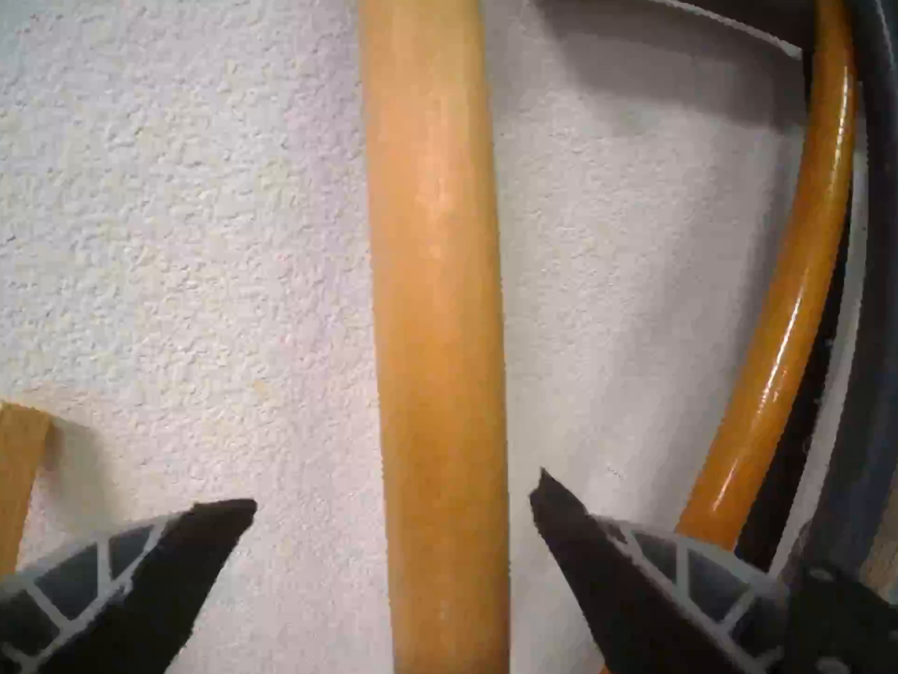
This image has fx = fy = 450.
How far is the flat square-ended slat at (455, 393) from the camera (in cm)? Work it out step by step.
Real span ~ 2.8 cm
Edges: (378, 397), (505, 391)
Span in the image = sqrt((505 - 378)**2 + (397 - 391)**2) = 127 px
Distance from the camera = focal length * real span / span in the image = 450 * 2.8 / 127 = 9.9 cm
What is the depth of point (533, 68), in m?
0.174
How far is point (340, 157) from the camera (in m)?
0.168
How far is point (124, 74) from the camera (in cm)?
13.8
